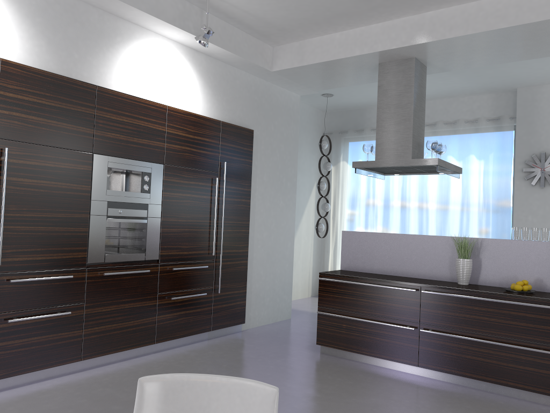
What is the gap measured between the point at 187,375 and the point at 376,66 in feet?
15.1

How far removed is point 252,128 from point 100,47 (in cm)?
220

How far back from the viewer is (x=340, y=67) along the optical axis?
557cm

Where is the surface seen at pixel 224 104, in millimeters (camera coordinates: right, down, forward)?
(-591, -1197, 5601)

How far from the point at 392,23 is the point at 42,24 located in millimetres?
3300

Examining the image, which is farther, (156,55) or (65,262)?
(156,55)

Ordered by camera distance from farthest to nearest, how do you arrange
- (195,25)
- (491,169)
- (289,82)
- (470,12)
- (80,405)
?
(491,169) > (289,82) > (195,25) > (470,12) > (80,405)

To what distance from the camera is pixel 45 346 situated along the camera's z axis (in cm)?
385

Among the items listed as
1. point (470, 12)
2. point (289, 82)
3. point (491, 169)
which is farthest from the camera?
point (491, 169)

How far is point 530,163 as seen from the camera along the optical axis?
687cm

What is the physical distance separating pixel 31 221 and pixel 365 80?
418 cm

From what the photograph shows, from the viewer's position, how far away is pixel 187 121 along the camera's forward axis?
5.04m

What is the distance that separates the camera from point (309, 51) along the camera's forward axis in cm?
552

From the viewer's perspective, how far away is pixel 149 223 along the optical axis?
4.66m

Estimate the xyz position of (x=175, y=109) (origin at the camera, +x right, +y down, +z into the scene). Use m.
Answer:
(-1.02, -0.99, 4.91)

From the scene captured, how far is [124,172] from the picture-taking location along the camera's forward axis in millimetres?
4737

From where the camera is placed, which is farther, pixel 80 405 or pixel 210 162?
pixel 210 162

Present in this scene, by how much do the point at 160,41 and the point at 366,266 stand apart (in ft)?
10.5

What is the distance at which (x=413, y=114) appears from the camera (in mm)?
5101

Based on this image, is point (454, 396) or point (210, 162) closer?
point (454, 396)

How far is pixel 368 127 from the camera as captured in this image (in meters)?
8.64

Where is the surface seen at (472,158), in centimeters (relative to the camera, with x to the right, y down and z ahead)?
(311, -76, 750)

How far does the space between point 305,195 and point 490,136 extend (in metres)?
3.17
